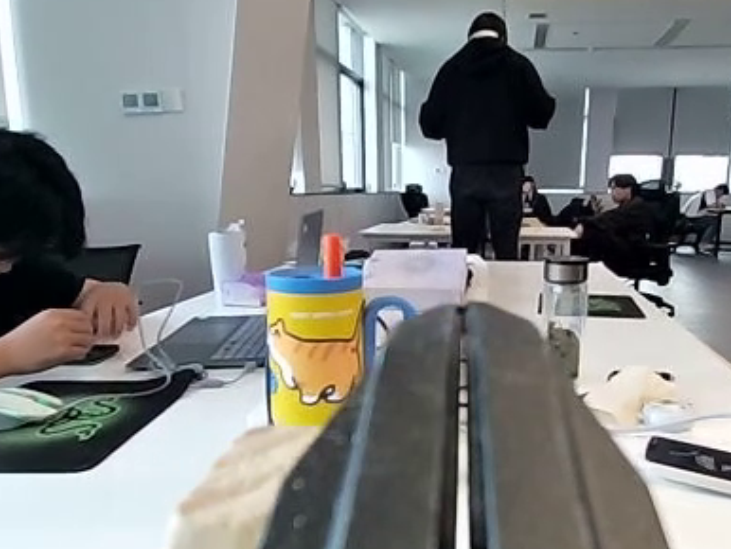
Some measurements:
From where the camera is, is pixel column 59, row 409 the more distant one compared to pixel column 644, row 434? (yes/no) Answer: yes
From where the camera is, is pixel column 250, row 347 the more distant one compared to pixel column 300, row 419? (yes/no) Answer: yes
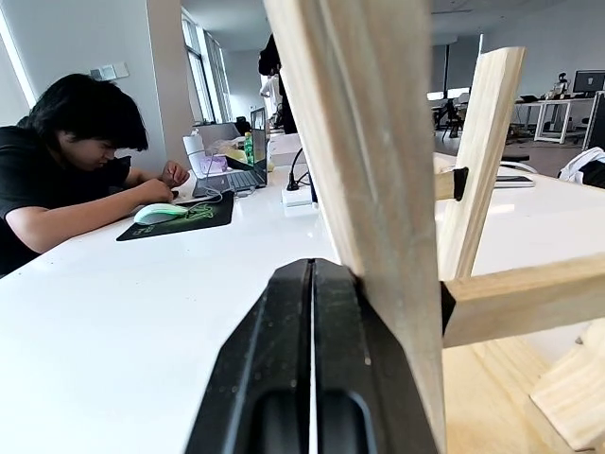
From where the camera is, is pixel column 486, row 404 the more distant one compared to pixel column 464, row 308? (yes/no) Answer: yes
From where the camera is, is pixel column 61, row 167 the more distant one compared to pixel column 425, row 320? (yes/no) Answer: yes
